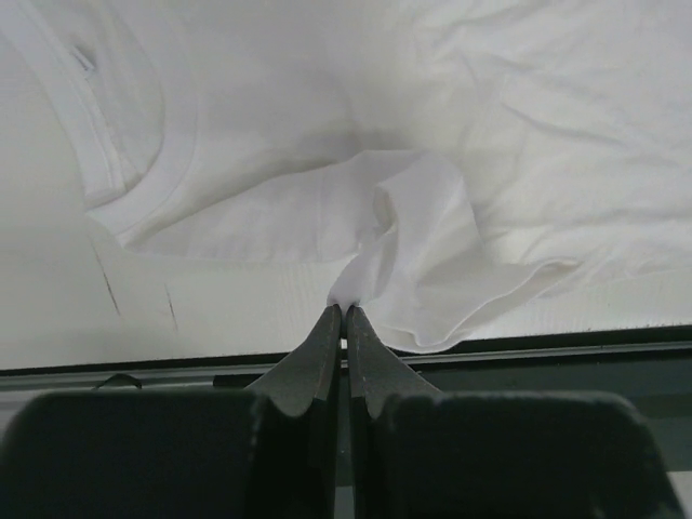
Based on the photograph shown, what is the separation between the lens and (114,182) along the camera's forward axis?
0.868ft

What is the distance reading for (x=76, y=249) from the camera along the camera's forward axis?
289mm

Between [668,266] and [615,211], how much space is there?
64 mm

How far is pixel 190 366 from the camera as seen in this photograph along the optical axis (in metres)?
0.336

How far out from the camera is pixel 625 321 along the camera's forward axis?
1.029 ft

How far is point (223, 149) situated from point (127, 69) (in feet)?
0.219

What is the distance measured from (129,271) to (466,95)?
25.0 centimetres

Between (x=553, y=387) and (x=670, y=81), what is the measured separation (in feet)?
0.743

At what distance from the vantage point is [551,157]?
0.839 feet

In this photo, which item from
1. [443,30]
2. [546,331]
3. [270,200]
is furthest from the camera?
[546,331]

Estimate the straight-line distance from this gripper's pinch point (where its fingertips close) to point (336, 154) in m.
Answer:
0.136

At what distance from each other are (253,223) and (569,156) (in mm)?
199

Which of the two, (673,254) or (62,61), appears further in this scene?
(673,254)

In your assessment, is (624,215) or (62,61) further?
(624,215)

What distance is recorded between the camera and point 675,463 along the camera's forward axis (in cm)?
37.6

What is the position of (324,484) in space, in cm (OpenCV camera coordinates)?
(-0.4, 3.3, 6.3)

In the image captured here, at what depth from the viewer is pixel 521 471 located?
0.096 ft

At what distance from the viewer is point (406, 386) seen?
7.9cm

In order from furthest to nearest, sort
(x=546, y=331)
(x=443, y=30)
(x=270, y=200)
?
(x=546, y=331), (x=270, y=200), (x=443, y=30)

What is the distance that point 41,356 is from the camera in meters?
0.331

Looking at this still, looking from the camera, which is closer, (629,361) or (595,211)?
(595,211)

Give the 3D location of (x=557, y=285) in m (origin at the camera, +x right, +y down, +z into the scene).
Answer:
(0.146, 0.014, 0.297)

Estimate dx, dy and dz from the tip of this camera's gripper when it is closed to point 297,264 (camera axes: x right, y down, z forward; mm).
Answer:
(-34, -19, 144)

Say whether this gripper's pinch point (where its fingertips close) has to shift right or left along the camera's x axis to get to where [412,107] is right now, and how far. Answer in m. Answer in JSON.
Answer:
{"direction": "right", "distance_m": 0.038}

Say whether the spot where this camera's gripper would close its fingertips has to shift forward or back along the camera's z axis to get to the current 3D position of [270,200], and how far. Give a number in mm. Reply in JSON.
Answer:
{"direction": "forward", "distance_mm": 114}

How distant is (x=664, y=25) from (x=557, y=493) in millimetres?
291

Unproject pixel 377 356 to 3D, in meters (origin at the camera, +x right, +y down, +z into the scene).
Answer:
(0.006, 0.020, 0.097)
